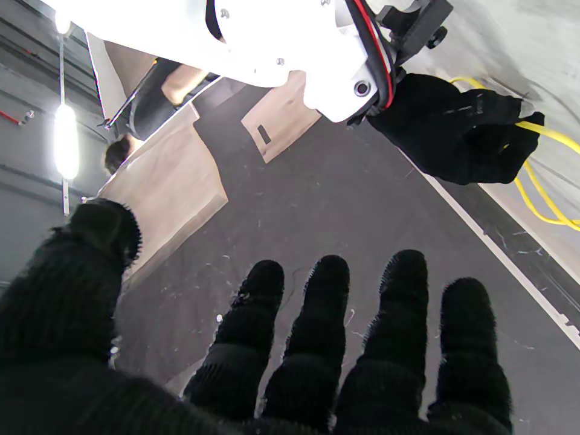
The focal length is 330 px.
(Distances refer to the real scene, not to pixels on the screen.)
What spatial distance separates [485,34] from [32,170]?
10.720 ft

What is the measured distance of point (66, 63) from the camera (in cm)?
352.0

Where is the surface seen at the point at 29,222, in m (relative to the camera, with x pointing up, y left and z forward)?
(-0.038, 1.957, 2.361)

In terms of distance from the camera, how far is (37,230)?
7.794 feet

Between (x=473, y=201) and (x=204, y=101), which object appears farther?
(x=204, y=101)

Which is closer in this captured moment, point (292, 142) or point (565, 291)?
point (565, 291)

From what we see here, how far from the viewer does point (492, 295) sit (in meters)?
0.561

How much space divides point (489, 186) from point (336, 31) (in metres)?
0.486

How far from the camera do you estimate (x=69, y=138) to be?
9.565 feet

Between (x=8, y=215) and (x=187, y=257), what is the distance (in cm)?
215.7

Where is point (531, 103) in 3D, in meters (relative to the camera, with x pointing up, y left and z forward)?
(0.100, -0.212, 0.299)

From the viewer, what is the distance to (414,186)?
2.252 ft

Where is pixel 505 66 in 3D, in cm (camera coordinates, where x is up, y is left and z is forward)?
(12.9, -18.4, 29.0)

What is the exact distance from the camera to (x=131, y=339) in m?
1.015

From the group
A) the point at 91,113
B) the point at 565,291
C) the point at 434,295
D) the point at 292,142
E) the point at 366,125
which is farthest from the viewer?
the point at 91,113

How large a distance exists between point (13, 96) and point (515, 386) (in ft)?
12.807

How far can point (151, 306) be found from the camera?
3.307 feet

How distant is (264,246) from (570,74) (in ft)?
2.250

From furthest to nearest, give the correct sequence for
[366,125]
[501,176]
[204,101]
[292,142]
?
[204,101] → [292,142] → [366,125] → [501,176]

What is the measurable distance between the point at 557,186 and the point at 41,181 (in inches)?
128.14

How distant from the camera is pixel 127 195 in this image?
1.301 meters

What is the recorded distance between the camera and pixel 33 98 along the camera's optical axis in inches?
117.58

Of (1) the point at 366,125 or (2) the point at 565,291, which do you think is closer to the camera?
(2) the point at 565,291
